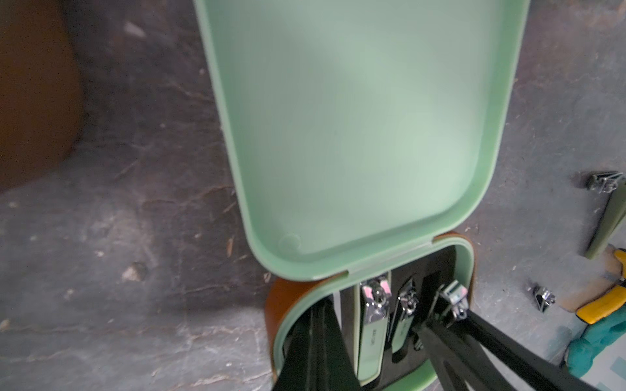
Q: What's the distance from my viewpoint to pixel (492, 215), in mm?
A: 142 millimeters.
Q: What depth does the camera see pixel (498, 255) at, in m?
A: It's 0.162 meters away.
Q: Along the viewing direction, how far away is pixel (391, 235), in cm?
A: I'd say 9.6 centimeters.
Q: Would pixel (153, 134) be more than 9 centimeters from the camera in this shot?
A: No.
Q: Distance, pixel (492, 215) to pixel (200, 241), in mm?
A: Roughly 169 millimeters in a straight line.
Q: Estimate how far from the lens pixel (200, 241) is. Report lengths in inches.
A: It's about 3.1 inches away.
